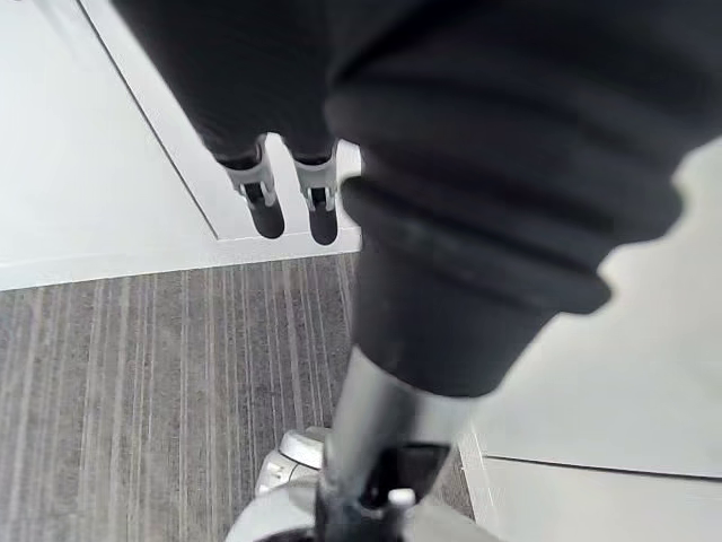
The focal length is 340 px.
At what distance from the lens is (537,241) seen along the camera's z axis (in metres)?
0.05

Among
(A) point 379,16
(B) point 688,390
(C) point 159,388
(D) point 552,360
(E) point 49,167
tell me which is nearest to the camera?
(A) point 379,16

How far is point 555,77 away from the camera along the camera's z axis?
0.145 ft

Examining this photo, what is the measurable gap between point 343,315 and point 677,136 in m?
0.64

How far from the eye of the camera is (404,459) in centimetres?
7.1

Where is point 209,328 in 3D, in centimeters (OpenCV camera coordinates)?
(-30.6, 9.1, 64.1)

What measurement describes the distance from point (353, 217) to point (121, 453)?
0.70 m

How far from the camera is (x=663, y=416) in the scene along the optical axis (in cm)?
19.2

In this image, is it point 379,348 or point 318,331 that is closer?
point 379,348

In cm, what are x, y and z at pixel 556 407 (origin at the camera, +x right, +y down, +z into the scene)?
(16.3, 11.2, 29.9)

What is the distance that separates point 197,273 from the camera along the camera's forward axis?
681mm

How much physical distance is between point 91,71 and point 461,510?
75.0cm

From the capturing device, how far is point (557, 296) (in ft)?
0.18

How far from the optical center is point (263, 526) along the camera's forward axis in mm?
105

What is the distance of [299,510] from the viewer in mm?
104

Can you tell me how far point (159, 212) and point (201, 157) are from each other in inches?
5.75

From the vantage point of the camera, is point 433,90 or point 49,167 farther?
point 49,167

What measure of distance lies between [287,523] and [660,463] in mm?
221

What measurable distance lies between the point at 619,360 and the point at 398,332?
0.22 metres

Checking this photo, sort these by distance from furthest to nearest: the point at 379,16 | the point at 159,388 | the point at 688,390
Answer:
the point at 159,388 > the point at 688,390 > the point at 379,16

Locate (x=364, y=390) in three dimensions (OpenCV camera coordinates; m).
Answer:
(-0.001, 0.023, 0.070)

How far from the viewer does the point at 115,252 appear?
59.5cm

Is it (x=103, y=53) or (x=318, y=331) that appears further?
(x=318, y=331)
